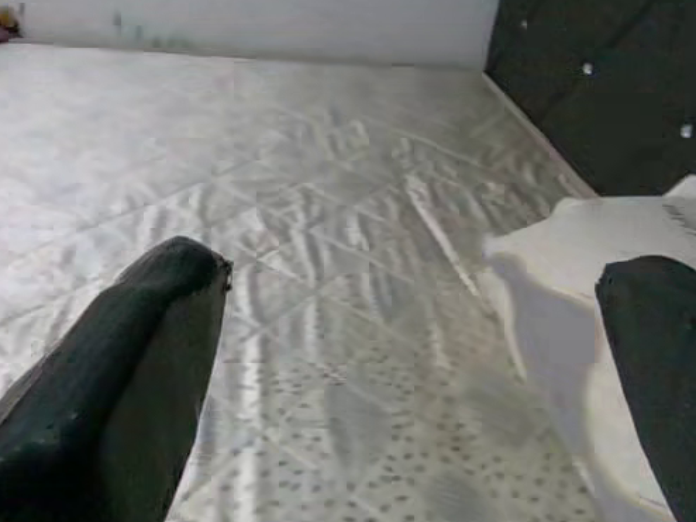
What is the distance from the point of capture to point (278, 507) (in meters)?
0.49

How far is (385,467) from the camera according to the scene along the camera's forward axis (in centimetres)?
53.2

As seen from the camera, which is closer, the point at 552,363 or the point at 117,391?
the point at 117,391

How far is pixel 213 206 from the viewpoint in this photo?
824mm

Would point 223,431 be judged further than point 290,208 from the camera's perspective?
No

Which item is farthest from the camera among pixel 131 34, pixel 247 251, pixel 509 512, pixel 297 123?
pixel 131 34

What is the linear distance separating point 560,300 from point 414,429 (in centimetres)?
19.3

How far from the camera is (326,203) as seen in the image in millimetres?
858

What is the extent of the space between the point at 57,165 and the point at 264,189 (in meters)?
0.31

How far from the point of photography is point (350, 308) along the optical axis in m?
0.69

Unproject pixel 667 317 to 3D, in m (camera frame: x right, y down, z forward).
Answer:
(0.046, 0.008, 0.082)

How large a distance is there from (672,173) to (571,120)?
27.1 cm

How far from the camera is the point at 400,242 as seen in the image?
803 mm

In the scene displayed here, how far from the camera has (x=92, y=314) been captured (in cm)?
7.3

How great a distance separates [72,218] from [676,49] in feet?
2.79

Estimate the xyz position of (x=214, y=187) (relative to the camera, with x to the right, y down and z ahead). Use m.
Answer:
(-0.197, -0.109, 0.859)

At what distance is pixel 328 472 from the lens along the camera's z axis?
1.714 feet

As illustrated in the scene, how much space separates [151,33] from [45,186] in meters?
0.58

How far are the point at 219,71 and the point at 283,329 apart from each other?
2.475 ft

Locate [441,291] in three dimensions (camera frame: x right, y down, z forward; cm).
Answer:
(11.9, 3.9, 73.3)

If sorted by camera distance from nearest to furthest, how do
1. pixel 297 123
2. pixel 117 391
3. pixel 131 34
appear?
pixel 117 391 < pixel 297 123 < pixel 131 34

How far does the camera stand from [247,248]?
2.484 ft

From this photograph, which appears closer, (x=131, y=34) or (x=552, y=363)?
(x=552, y=363)
